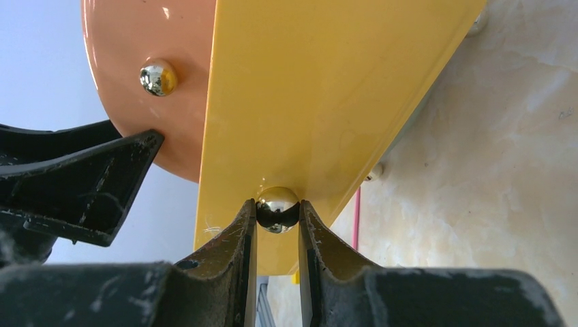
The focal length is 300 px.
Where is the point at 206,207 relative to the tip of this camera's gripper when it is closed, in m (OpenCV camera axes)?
(-0.038, 0.001, 0.002)

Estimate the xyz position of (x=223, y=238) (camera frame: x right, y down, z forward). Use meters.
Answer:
(-0.021, 0.023, 0.095)

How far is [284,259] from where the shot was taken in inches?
7.71

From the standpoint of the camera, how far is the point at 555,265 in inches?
5.77

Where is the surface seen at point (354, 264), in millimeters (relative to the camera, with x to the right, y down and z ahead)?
(16, 25, 74)

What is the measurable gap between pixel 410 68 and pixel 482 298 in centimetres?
9.0

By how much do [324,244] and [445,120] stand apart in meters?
0.188

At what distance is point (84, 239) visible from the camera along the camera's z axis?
0.633ft

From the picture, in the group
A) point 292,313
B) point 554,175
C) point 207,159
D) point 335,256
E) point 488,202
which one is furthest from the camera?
point 292,313

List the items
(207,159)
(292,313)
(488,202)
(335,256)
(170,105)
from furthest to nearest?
(292,313) > (170,105) > (488,202) > (207,159) > (335,256)

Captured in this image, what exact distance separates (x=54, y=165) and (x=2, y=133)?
4.22 inches

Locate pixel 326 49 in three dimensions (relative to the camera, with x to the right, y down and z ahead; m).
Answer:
(0.013, -0.039, 0.098)

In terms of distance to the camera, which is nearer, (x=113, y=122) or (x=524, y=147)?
(x=524, y=147)

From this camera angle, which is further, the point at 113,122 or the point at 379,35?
the point at 113,122

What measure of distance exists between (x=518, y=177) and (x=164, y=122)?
23.6 cm

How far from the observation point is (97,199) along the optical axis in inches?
7.98

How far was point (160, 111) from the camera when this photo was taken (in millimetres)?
218

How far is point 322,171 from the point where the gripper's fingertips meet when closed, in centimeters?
3.0

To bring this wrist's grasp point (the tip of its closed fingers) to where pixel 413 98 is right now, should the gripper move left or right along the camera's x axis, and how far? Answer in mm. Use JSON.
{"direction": "right", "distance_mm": 52}

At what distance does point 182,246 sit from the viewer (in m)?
0.719

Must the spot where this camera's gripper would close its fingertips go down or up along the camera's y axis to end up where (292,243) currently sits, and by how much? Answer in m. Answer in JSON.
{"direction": "down", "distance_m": 0.028}

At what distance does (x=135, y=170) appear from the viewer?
21.4 cm

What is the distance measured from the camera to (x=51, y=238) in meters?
0.220

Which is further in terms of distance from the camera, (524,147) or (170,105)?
(170,105)

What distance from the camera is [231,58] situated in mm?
98

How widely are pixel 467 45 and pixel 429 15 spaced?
156 mm

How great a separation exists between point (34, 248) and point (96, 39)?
15.5 cm
